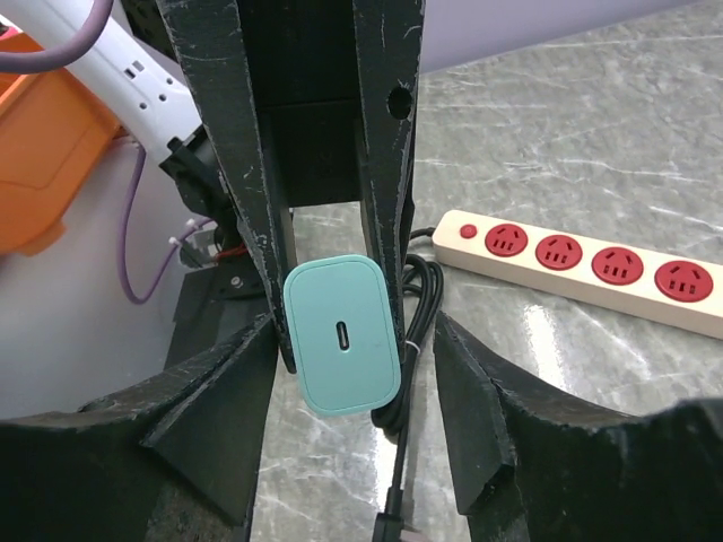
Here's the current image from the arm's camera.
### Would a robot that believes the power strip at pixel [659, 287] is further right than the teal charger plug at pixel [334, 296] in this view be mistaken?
no

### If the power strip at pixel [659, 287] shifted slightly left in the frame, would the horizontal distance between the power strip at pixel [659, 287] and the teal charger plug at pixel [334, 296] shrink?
yes

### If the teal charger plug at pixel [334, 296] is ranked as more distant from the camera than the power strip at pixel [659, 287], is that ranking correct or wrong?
wrong

